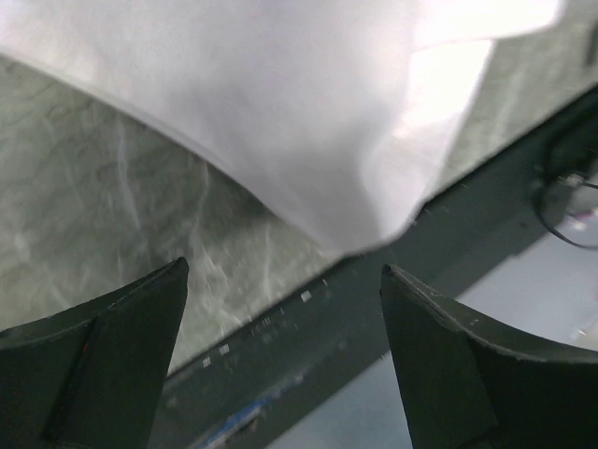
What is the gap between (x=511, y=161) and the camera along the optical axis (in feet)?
0.79

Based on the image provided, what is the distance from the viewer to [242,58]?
0.13m

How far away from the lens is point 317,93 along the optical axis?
14.7 cm

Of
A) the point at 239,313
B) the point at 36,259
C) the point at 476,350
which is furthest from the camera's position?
the point at 239,313

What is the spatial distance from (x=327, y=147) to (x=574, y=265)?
39.4 cm

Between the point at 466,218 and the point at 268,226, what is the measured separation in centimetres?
15.1

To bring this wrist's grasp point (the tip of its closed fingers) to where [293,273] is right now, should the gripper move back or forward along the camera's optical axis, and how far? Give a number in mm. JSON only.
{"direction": "forward", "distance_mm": 44}

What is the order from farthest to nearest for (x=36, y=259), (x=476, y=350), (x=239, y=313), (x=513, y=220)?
(x=513, y=220)
(x=239, y=313)
(x=36, y=259)
(x=476, y=350)

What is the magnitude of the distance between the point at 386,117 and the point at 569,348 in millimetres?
127

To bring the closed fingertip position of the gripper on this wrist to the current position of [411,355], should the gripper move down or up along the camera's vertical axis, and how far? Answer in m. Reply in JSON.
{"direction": "down", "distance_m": 0.021}

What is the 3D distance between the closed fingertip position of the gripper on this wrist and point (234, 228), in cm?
3.0

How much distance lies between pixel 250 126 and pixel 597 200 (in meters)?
0.36

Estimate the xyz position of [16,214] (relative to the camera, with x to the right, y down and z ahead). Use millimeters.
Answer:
(-90, -4, 116)

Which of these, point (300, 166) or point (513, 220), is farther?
point (513, 220)

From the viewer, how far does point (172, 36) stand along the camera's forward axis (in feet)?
0.37

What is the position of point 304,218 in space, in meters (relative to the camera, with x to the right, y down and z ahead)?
(0.003, -0.004, 0.177)

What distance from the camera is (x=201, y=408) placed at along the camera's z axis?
20.9 cm

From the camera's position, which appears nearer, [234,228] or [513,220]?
[234,228]

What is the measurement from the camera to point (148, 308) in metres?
0.11

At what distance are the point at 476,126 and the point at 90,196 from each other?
0.647ft

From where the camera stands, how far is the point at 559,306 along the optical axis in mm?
453

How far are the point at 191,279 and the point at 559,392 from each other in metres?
0.14

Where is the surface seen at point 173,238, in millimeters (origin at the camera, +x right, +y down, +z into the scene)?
(-50, 5, 148)

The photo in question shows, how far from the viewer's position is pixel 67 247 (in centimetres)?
12.9

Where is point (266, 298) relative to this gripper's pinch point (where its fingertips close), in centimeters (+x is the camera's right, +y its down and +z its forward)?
(-1.0, 2.0, 4.4)

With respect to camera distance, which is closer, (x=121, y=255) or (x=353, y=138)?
(x=121, y=255)

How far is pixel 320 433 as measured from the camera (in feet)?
0.99
